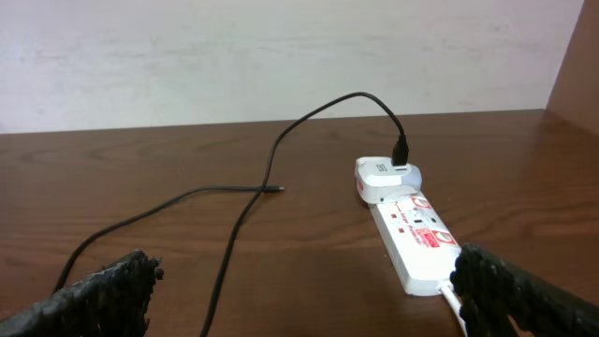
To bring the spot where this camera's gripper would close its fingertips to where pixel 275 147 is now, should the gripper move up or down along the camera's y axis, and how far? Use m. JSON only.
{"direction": "up", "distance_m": 0.068}

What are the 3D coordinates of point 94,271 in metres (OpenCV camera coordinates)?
(-0.205, 0.107, 0.306)

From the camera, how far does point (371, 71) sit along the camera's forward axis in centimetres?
57.4

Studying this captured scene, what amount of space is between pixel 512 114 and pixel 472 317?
2.178 ft

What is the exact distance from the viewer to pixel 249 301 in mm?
271

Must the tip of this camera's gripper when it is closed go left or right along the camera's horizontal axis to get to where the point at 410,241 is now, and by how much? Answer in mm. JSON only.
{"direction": "right", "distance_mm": 110}

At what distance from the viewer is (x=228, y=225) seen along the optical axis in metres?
0.359

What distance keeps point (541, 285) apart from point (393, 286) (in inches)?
8.97

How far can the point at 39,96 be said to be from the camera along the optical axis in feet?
1.831

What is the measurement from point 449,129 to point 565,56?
10.73 inches

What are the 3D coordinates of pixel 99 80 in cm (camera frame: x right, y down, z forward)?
(-36.0, -15.9, 54.9)

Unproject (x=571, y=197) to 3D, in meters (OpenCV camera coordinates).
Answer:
(0.351, 0.040, 0.384)

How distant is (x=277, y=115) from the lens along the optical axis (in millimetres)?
606

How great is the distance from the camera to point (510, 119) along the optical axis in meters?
0.589

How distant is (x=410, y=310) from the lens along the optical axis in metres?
0.256

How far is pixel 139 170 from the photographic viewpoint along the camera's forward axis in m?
0.471

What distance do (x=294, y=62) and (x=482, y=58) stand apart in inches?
14.15

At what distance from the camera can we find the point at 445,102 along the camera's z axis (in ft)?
2.019

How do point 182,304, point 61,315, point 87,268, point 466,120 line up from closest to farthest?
point 61,315, point 182,304, point 87,268, point 466,120

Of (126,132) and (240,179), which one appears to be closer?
(240,179)

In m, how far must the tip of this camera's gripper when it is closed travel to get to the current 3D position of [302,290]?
0.199

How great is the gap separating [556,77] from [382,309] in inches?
25.05

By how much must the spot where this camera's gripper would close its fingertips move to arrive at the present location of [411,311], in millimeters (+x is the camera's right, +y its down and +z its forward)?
(97, 87, 161)

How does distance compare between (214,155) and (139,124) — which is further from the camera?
(139,124)

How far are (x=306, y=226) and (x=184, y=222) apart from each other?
0.147 m

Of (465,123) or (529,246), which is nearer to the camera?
(529,246)

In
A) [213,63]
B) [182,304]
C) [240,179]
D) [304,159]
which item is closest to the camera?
[182,304]
